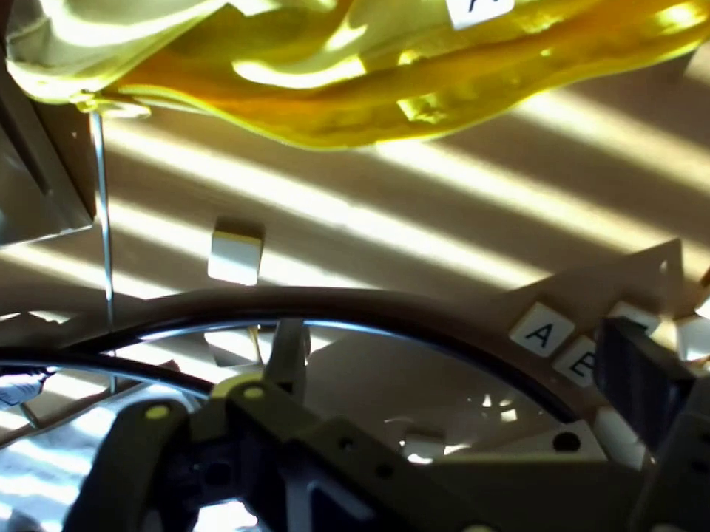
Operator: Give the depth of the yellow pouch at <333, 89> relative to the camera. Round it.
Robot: 7 in
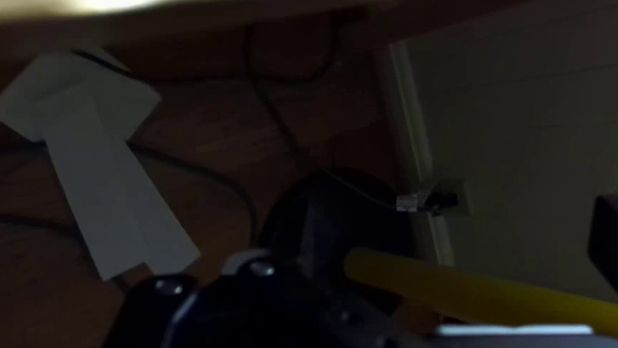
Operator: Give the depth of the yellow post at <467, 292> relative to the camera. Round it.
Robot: 30 in
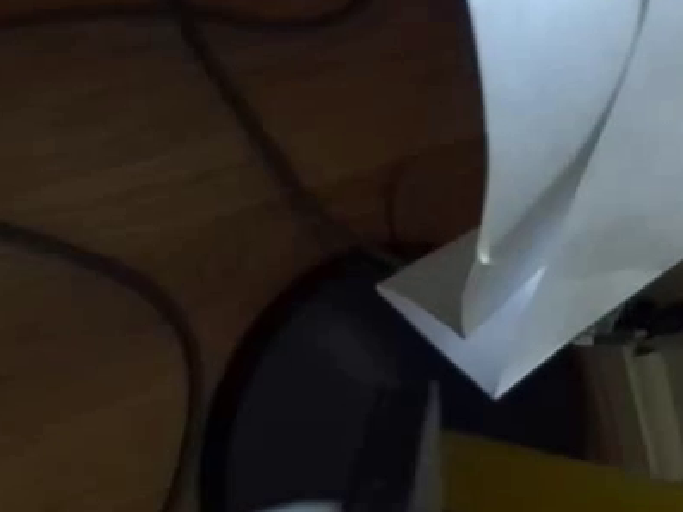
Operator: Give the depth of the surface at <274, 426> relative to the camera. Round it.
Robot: 35 in
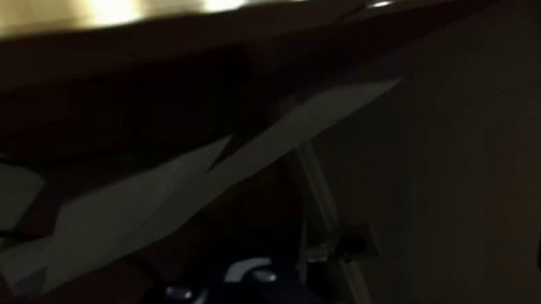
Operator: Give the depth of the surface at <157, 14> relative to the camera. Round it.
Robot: 4 in
